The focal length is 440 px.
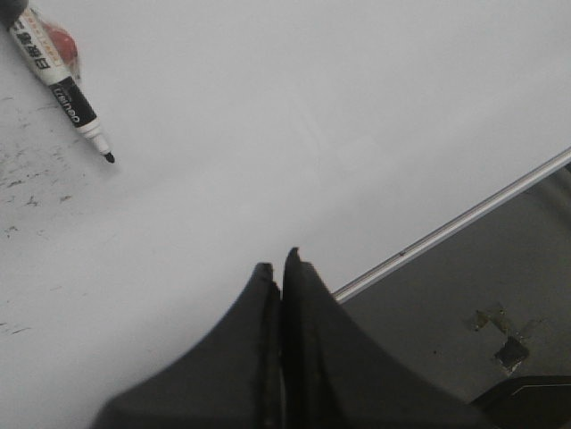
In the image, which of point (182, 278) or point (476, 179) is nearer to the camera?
point (182, 278)

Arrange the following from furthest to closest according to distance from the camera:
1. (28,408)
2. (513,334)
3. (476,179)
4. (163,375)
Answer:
(513,334) > (476,179) > (28,408) > (163,375)

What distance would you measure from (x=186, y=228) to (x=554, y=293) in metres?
1.040

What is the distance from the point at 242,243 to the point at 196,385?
1.014ft

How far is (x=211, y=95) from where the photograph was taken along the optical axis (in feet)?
1.015

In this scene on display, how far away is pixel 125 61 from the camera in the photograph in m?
0.281

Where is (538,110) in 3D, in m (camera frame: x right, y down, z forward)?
(0.241, -0.080, 0.421)

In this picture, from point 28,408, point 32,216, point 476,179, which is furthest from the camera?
point 476,179

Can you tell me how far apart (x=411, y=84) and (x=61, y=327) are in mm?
339

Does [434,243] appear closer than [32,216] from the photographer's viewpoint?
No

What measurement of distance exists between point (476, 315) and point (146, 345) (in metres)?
0.914

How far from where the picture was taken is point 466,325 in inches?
41.66

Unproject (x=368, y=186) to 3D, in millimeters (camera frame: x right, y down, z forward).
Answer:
(73, -7, 390)

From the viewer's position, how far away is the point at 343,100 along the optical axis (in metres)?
0.348

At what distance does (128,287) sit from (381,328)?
0.860m

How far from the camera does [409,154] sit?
15.42 inches

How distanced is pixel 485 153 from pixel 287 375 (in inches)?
14.99

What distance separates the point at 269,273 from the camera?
0.121m

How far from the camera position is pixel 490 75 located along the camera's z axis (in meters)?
0.386

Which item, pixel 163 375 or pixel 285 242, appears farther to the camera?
pixel 285 242

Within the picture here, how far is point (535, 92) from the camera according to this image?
0.412 meters

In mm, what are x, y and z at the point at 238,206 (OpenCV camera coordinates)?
(-39, 10, 354)

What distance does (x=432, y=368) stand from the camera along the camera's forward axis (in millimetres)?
1029
